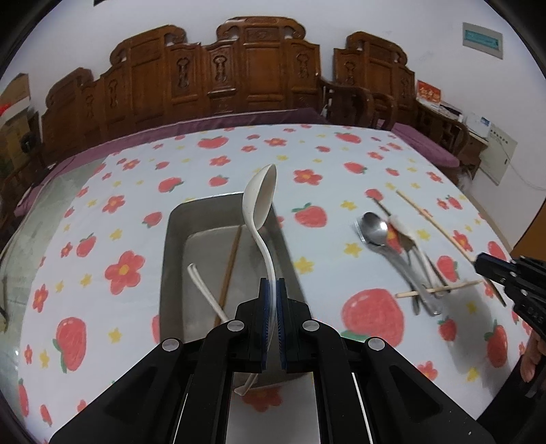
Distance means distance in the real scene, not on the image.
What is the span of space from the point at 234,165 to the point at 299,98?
965 mm

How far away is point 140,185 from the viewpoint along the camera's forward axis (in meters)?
0.37

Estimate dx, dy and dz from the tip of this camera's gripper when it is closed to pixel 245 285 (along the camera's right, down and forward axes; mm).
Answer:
(-30, 24, 95)

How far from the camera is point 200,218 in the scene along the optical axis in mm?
257

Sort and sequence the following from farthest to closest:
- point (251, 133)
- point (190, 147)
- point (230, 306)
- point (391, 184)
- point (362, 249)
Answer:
point (251, 133)
point (190, 147)
point (391, 184)
point (362, 249)
point (230, 306)

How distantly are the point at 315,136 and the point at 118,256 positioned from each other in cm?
53.3

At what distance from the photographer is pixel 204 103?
3.276ft

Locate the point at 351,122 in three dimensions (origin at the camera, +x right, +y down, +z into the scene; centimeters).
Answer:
(34.7, -48.2, 78.1)

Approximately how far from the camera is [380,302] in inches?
8.33

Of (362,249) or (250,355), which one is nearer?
(250,355)

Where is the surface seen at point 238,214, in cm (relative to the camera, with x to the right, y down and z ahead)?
(-4.4, -2.3, 26.9)

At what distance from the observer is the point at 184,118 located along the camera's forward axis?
101.6cm

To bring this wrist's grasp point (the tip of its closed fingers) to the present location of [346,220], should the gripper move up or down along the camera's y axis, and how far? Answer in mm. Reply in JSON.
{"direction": "up", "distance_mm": 53}

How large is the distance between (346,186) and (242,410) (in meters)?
0.37

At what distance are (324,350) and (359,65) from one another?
5.089 ft

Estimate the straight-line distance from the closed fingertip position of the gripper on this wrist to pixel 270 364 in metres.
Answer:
0.10

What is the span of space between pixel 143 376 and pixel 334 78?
4.919 feet

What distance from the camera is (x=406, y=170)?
0.43 metres

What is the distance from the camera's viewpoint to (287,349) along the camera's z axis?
0.07 meters

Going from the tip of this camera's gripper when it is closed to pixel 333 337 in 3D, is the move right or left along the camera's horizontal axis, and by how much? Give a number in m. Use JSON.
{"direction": "right", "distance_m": 0.023}

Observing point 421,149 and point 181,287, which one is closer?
point 181,287

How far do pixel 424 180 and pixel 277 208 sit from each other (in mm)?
390

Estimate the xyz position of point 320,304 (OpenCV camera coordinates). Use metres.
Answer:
(0.051, 0.078, 0.213)

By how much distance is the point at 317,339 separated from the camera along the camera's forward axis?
0.231 feet

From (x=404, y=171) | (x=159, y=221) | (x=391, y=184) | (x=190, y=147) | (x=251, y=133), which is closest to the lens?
(x=159, y=221)

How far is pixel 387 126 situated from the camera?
71.3 cm

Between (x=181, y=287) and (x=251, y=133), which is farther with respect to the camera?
(x=251, y=133)
